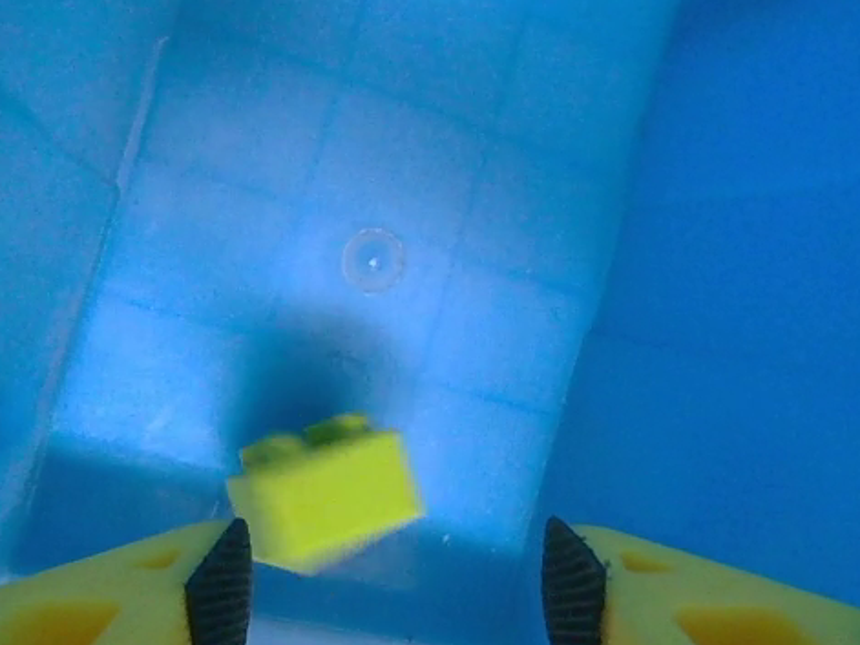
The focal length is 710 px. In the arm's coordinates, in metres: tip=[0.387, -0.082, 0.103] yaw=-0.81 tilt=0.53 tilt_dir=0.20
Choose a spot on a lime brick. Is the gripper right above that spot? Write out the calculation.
Lime brick: at (329, 490)
Spot straight below the gripper: (322, 461)
Error right in the picture ≈ 0.001 m
Error up in the picture ≈ -0.006 m
Picture right, in the arm's axes = (cos(yaw), sin(yaw)) = (cos(-0.81), sin(-0.81)) = (0.689, -0.724)
Picture up, in the arm's axes = (-sin(yaw), cos(yaw)) = (0.724, 0.689)
Move = error right × picture right + error up × picture up = 0.001 × (0.689, -0.724) + (-0.006) × (0.724, 0.689) = (-0.004, -0.005) m
Target = tip + move = (0.387, -0.082) + (-0.004, -0.005) = (0.383, -0.087) m
Distance to move = √((-0.004)² + (-0.005)²) = 0.006 m
Lined up (within 0.02 m)? 0.006 < 0.02, so yes
